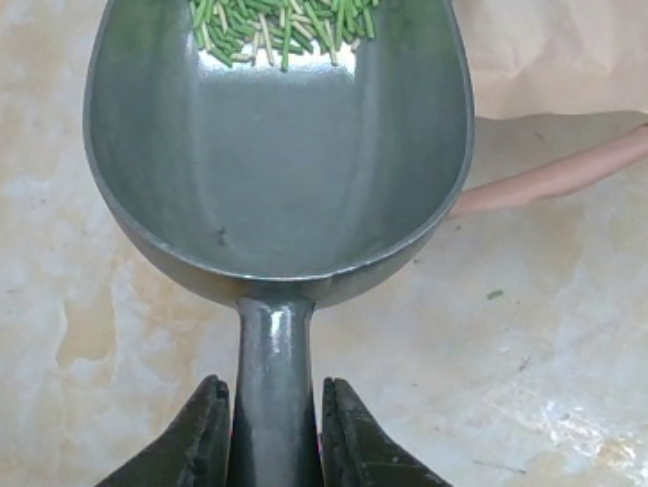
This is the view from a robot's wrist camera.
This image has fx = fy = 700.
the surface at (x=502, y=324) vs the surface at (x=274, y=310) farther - the surface at (x=502, y=324)
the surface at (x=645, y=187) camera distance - 28.0 cm
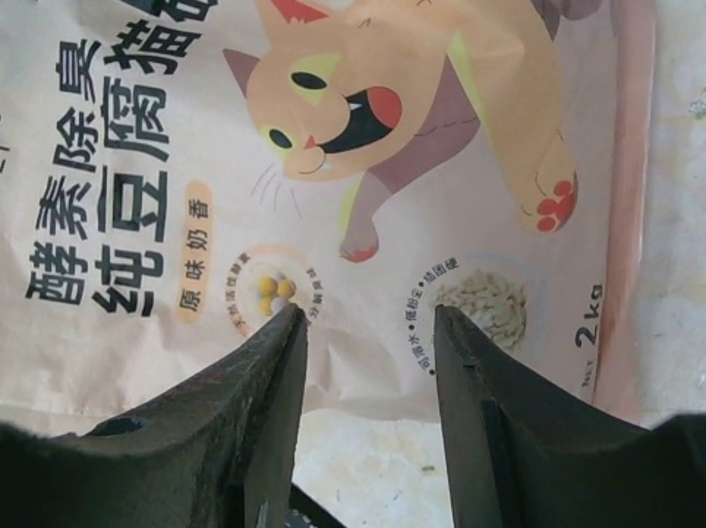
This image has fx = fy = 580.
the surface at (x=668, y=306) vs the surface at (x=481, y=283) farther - the surface at (x=668, y=306)
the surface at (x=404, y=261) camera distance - 19.6 cm
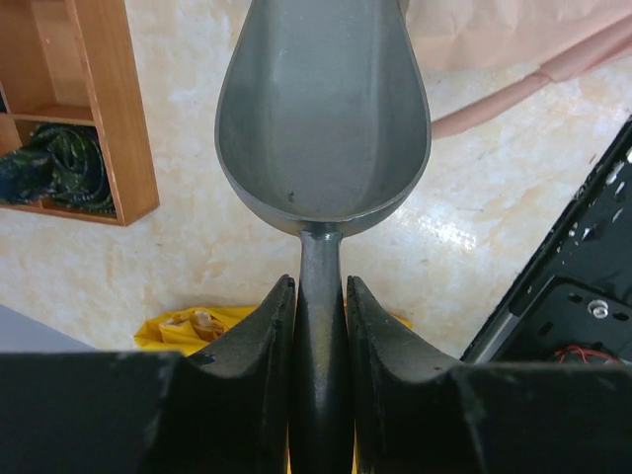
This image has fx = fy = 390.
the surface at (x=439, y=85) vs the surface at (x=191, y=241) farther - the surface at (x=191, y=241)
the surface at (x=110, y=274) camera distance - 43.6 cm
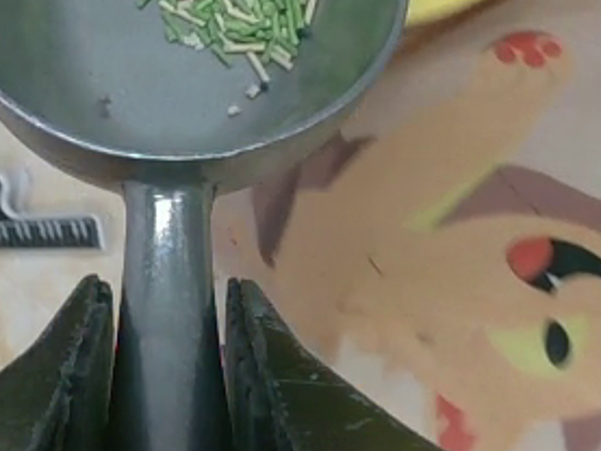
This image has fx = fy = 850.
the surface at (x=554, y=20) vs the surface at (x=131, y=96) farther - the surface at (x=554, y=20)
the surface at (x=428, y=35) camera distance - 31.4 cm
